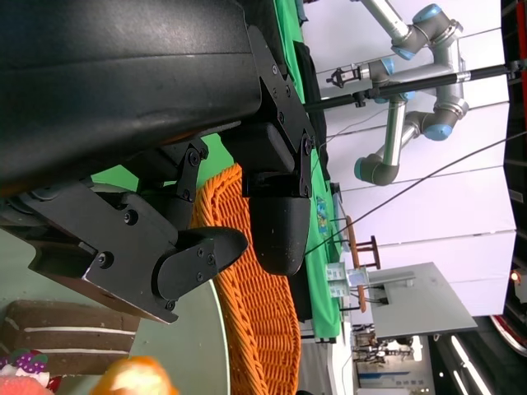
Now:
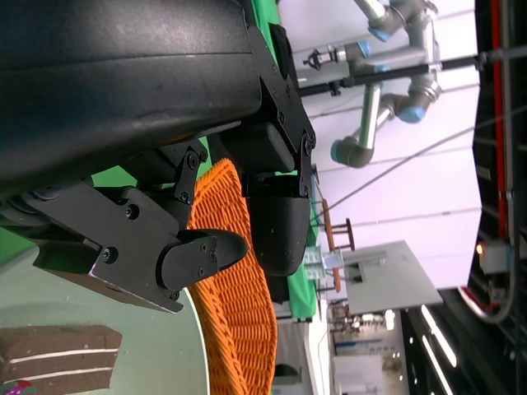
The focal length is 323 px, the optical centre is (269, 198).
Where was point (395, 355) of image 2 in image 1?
[424, 390]
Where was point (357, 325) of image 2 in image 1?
[383, 354]
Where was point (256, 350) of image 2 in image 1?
[278, 361]
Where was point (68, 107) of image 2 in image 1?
on the gripper
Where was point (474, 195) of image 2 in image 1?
[508, 216]
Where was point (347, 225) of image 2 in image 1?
[372, 243]
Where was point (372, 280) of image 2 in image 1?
[399, 302]
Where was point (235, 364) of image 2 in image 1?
[257, 368]
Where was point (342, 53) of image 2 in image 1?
[366, 70]
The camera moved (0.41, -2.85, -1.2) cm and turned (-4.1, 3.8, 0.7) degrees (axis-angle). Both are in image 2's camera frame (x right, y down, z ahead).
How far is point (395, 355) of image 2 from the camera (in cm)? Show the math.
Match in image 1: (424, 390)
Lens distortion: small
Without the rotation = (424, 390) rotated by (4.1, -3.8, -0.7) degrees = (395, 353)
Disparity in y = 353 - 355 = -2 px, too small to triangulate
Depth by eye ≈ 525.4 cm
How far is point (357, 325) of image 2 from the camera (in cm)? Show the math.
Match in image 1: (383, 354)
Lens distortion: small
Without the rotation = (383, 354) rotated by (4.1, -3.8, -0.7) degrees = (358, 322)
Disparity in y = 322 - 325 = -3 px, too small to triangulate
Depth by eye ≈ 517.9 cm
